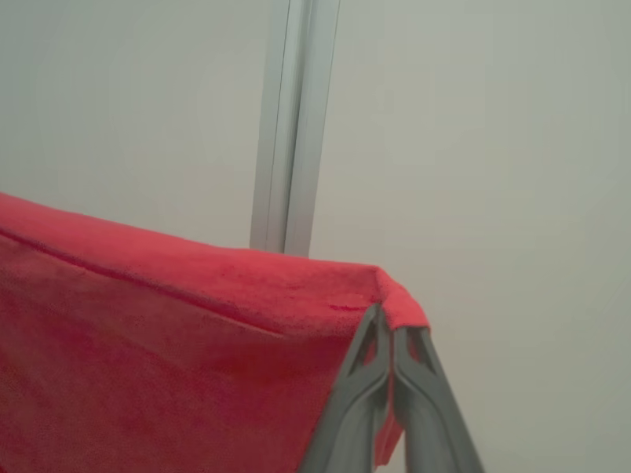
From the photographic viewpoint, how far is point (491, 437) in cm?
31.3

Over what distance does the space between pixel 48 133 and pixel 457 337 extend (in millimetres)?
552

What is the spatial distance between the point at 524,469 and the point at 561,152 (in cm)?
27.9

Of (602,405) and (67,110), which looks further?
(67,110)

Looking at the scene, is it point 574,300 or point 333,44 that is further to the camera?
point 333,44

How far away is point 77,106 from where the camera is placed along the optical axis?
0.536m

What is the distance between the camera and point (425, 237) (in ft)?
1.141

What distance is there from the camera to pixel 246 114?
0.443m

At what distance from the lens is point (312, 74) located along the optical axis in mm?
411

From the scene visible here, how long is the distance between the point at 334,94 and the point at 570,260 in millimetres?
268

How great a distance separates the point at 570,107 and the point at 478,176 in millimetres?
90

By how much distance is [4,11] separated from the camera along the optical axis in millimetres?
588

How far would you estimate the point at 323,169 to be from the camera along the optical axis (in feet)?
1.306

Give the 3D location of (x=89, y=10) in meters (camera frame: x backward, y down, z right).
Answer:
(-0.529, -0.265, -0.263)

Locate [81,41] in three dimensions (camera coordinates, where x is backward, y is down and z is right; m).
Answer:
(-0.534, -0.230, -0.276)

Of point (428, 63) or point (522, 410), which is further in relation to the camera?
point (428, 63)

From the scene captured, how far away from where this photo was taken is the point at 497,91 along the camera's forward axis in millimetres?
324

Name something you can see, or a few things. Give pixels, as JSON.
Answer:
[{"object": "garment", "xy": [118, 341]}]
